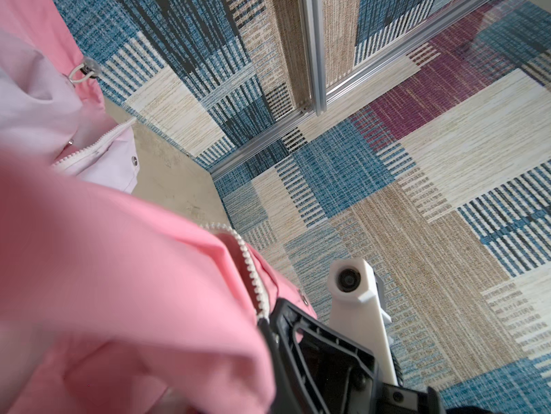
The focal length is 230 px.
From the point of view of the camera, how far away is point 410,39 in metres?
0.678

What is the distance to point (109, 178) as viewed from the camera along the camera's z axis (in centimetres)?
19.3

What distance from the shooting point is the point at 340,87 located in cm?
69.6

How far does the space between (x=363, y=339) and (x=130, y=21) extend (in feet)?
1.595

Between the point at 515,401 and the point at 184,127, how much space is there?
0.869 m

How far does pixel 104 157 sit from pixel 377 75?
0.752m

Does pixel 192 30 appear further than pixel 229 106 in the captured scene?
No

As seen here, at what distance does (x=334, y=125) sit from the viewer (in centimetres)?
70.6

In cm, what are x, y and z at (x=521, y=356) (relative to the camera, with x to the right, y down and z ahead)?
(47.7, 27.3, 51.8)

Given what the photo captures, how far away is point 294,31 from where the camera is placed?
0.486 metres

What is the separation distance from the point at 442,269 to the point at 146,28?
747mm

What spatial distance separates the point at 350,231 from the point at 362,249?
50 mm

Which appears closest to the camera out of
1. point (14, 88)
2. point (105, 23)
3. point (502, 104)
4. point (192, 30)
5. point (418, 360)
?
point (14, 88)

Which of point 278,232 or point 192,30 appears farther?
point 278,232

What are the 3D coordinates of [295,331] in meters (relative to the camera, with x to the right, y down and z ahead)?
(0.009, 0.059, 0.121)

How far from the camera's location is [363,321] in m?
0.187

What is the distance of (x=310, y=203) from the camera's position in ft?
2.226

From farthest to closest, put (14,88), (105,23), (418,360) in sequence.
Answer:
(418,360)
(105,23)
(14,88)

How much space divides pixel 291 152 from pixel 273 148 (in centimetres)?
6.2

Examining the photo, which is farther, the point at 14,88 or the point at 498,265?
the point at 498,265

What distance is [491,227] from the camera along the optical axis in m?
0.568

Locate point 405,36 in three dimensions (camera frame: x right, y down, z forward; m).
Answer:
(0.357, -0.443, 0.674)

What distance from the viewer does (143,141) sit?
404mm
